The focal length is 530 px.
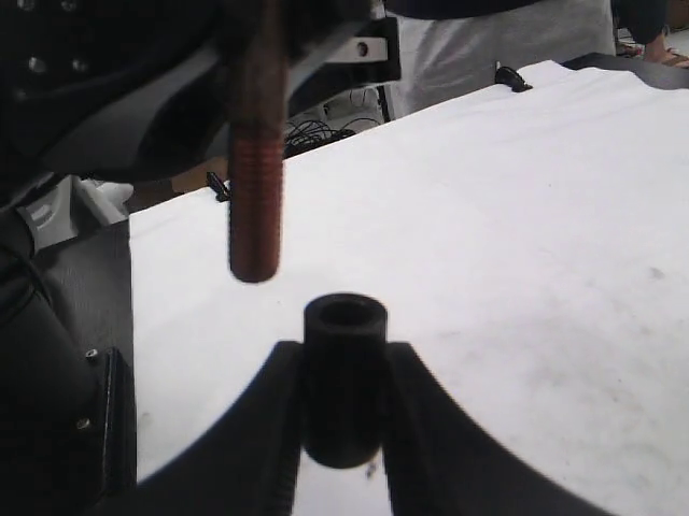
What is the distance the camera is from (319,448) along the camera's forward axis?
0.110m

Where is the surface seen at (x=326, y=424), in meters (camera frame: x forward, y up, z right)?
(0.107, -0.038, -0.004)

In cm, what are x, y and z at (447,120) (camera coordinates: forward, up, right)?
(66.3, 14.2, 12.6)

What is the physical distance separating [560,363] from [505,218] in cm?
16.6

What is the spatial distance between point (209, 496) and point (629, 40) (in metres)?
3.229

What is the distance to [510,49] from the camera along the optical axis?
2.560 feet

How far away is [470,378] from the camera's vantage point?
12.33 inches

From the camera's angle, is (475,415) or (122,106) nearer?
(122,106)

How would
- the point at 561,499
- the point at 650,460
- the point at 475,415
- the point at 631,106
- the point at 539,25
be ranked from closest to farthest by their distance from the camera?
the point at 561,499, the point at 650,460, the point at 475,415, the point at 631,106, the point at 539,25

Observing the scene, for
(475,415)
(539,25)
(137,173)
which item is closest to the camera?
(137,173)

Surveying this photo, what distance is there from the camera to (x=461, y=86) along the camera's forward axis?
2.696 feet

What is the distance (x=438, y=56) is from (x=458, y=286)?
523 millimetres

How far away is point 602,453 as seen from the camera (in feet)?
0.843

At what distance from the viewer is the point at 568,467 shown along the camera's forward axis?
255 mm

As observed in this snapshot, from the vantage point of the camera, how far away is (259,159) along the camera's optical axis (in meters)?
0.084

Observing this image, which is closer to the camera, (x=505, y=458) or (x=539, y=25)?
(x=505, y=458)

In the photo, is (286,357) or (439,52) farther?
(439,52)

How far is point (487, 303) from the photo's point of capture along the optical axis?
0.364m

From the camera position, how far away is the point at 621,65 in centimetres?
67.5

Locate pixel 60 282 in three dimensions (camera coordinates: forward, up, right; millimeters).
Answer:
(541, -49, -290)

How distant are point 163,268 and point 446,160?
312 millimetres

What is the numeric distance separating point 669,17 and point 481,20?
9.151 ft

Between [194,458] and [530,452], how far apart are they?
238 millimetres
